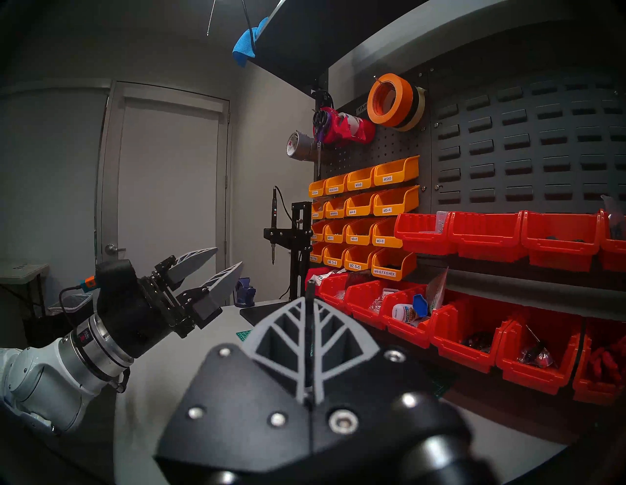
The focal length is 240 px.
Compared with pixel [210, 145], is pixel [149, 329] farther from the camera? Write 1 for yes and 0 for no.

0

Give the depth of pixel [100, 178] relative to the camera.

around 168.7 cm

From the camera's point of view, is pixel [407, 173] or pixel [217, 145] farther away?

pixel [217, 145]

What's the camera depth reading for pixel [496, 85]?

around 40.1 cm

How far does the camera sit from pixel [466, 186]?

around 47.9 cm

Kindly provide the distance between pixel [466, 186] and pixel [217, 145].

around 223.8 cm

